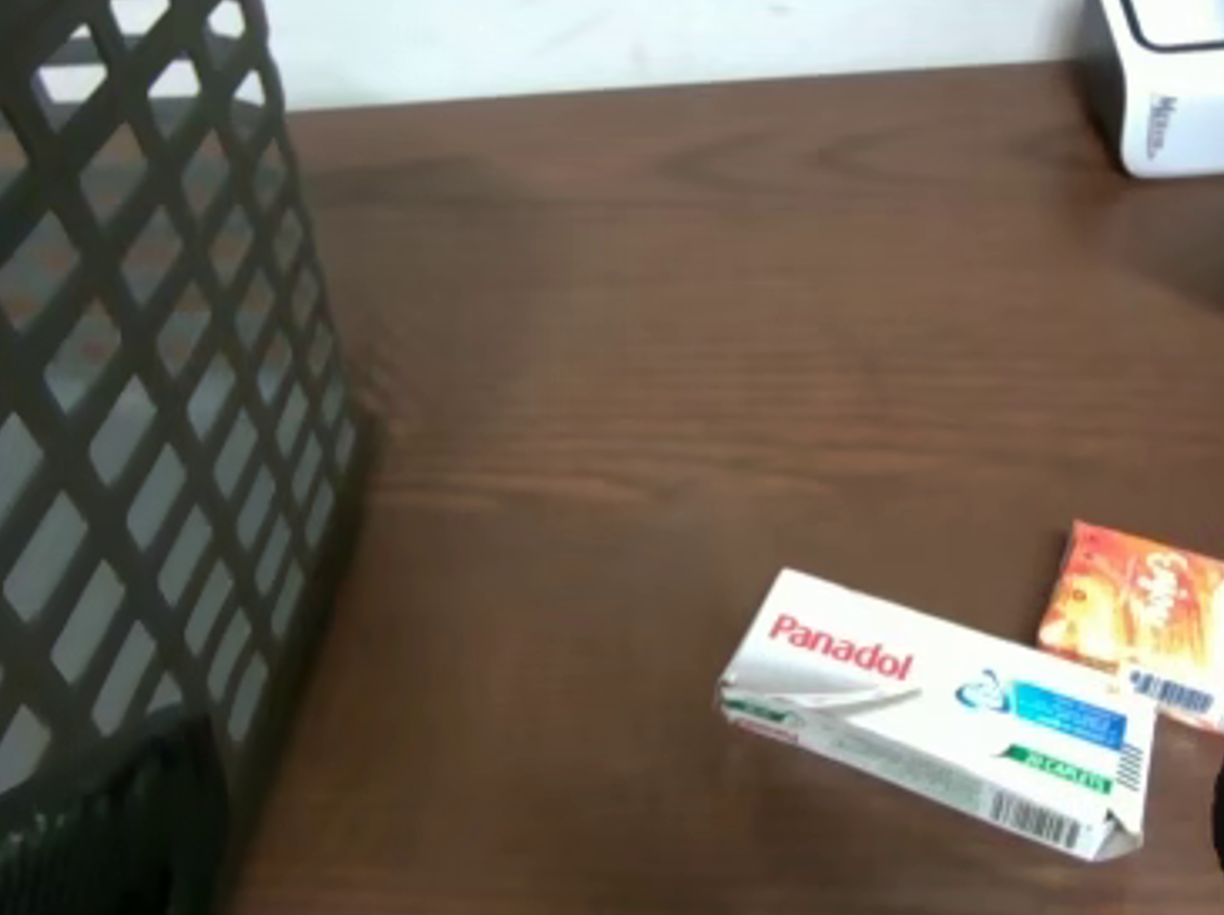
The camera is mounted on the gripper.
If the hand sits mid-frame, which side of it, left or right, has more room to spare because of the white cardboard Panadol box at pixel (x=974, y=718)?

left

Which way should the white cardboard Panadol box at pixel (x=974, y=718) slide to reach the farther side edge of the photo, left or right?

left

